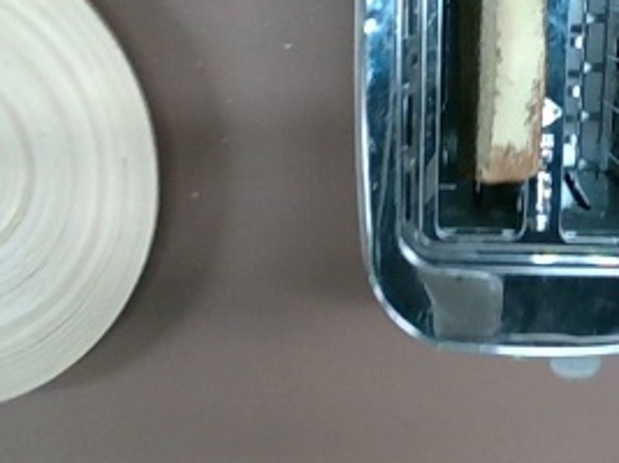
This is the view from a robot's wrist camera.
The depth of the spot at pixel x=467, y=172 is 383 millimetres.
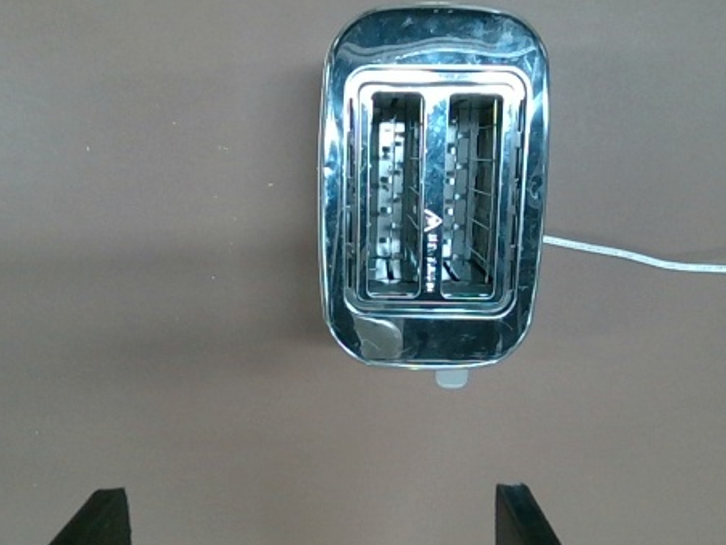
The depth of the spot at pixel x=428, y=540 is 666 millimetres.
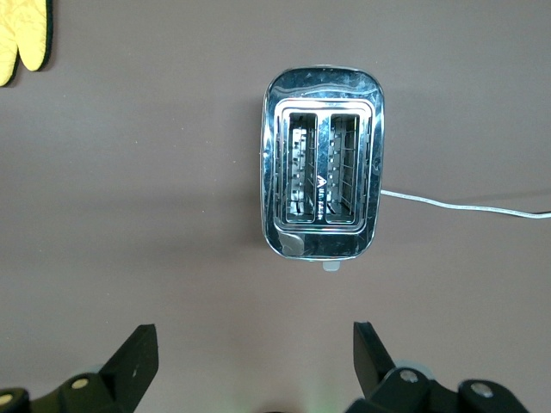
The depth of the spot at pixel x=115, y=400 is 111 millimetres.
